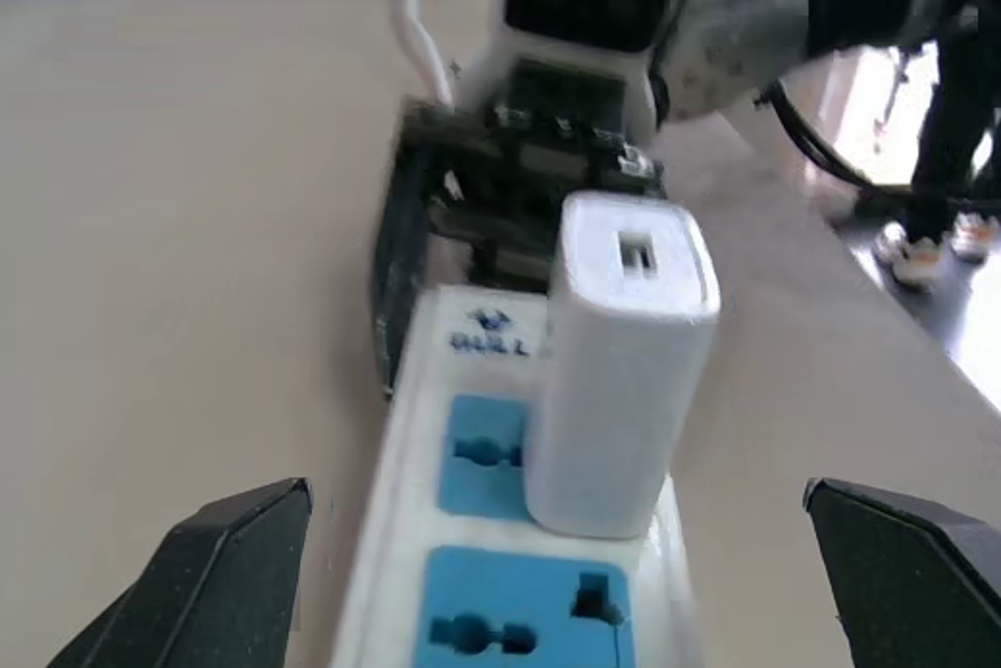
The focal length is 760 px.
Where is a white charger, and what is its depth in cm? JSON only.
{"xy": [632, 291], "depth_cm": 11.0}
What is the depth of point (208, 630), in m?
0.07
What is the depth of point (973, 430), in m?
0.22
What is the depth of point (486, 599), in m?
0.12
